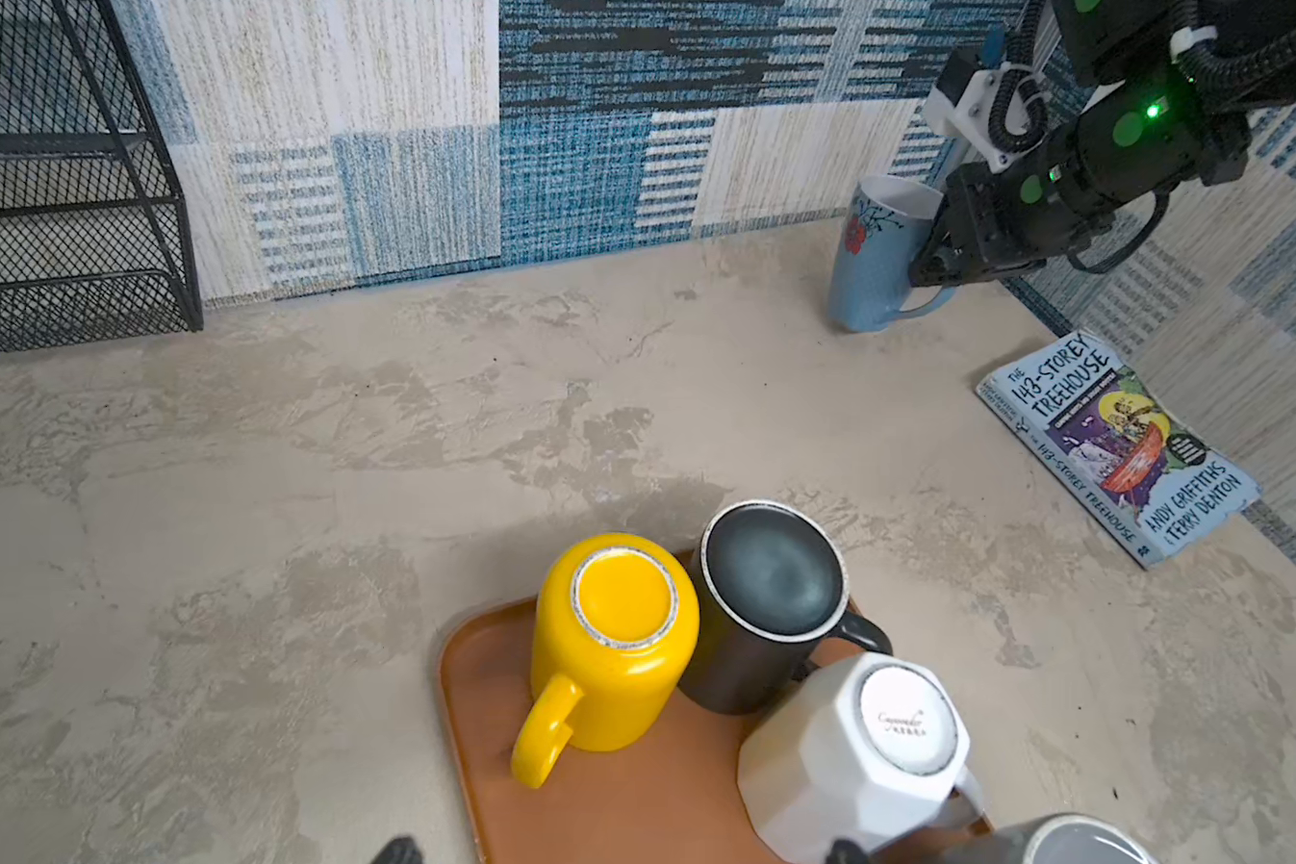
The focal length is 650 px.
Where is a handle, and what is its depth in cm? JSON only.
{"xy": [546, 733], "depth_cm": 29.1}
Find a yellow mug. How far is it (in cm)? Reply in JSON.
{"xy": [617, 601], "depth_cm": 30.6}
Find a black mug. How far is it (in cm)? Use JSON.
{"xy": [764, 565], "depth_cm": 33.5}
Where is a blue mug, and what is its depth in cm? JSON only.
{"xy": [892, 204], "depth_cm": 54.6}
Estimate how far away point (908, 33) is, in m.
0.626
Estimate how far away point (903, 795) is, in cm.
27.0
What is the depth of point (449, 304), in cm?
54.6
